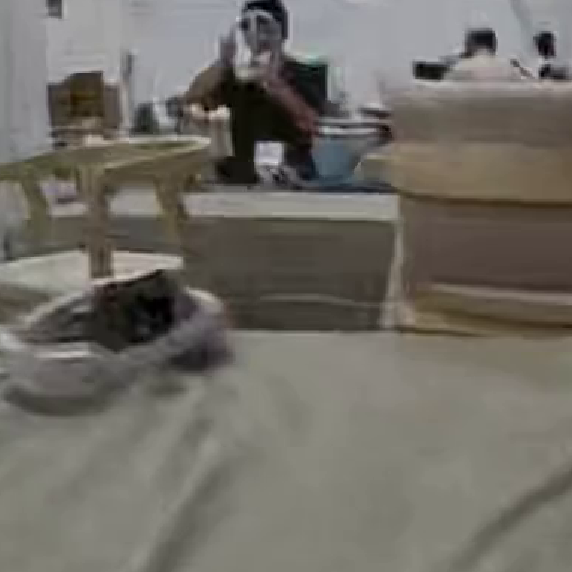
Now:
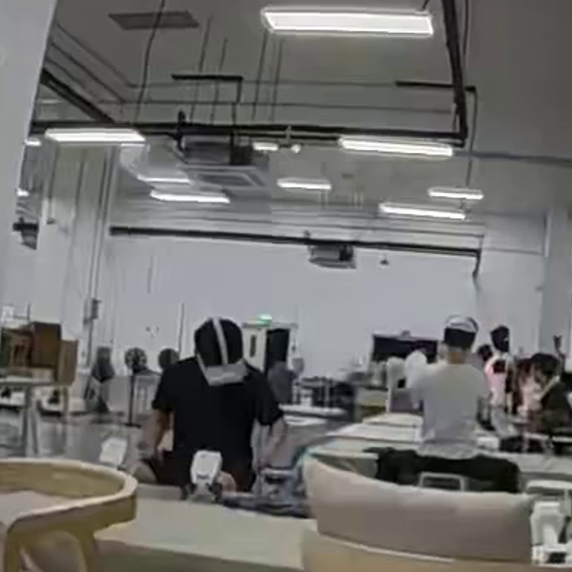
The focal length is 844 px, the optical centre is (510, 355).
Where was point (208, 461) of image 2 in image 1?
[271, 150]
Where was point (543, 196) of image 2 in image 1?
out of view
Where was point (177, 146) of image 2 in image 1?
out of view
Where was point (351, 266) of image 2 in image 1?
out of view
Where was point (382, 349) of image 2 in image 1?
[426, 63]
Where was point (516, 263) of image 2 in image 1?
out of view
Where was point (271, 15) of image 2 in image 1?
out of view
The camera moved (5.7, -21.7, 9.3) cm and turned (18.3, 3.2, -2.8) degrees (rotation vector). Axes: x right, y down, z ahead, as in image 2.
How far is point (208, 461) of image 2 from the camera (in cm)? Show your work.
In image 1: (271, 150)
Lens distortion: too large to triangulate
Depth: about 296.6 cm
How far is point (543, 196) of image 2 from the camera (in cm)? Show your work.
In image 1: out of view, so can't triangulate
Depth: about 826.2 cm
